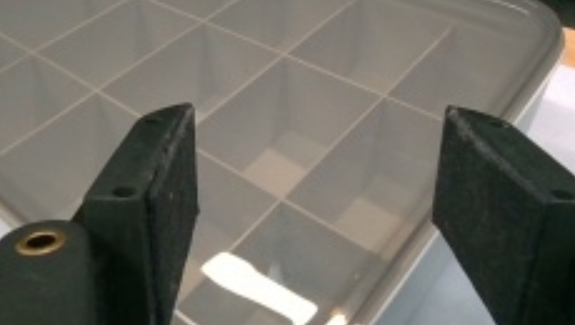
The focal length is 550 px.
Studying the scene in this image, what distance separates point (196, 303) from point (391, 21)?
203 millimetres

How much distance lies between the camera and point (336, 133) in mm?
278

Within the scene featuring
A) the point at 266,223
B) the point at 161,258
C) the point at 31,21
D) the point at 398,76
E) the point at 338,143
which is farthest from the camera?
the point at 31,21

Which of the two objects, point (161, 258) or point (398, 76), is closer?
point (161, 258)

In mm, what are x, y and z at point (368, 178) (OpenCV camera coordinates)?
(35, 7, 236)

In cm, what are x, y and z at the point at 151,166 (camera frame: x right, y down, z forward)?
(-2.0, 0.0, 7.9)

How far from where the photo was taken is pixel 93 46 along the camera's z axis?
32.2 cm

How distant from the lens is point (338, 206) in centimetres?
22.4

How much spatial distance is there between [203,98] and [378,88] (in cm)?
9.6

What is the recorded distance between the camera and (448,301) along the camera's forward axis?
247mm

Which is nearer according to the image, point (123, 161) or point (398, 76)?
point (123, 161)

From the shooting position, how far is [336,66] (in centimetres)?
30.4

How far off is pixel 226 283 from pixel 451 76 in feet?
0.509

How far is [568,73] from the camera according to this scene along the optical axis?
35.5 cm

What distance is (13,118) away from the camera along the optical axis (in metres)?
0.280

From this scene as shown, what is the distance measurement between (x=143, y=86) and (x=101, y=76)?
35 mm

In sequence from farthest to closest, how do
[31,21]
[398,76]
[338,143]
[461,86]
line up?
[31,21] > [398,76] > [461,86] > [338,143]

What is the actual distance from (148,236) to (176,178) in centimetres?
1.4

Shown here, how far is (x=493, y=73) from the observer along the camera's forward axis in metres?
0.266

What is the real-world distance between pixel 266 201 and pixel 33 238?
6.08 inches

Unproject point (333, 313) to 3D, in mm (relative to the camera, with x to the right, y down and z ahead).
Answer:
(13, 42, 156)

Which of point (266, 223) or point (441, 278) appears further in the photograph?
point (441, 278)

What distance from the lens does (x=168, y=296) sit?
81 mm
